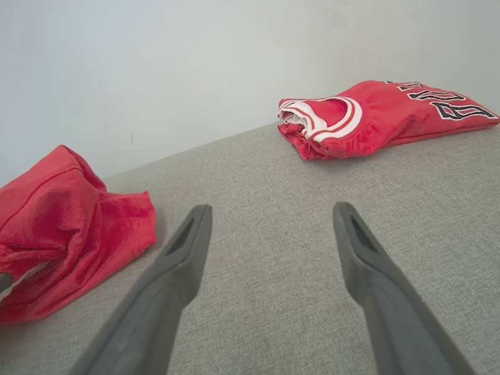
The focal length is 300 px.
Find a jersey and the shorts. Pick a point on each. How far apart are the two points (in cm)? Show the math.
Jersey: pixel (383, 113), depth ~ 30.7 cm
Shorts: pixel (41, 232), depth ~ 21.2 cm
Difference across the image ~ 29.7 cm
Depth difference = 30.7 - 21.2 = 9.5 cm
Straight-line distance = sqrt(difference across the image**2 + depth difference**2) = sqrt(29.7**2 + 9.5**2) = 31.2 cm
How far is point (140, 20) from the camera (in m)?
0.48
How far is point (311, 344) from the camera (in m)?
0.17
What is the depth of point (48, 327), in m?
0.21
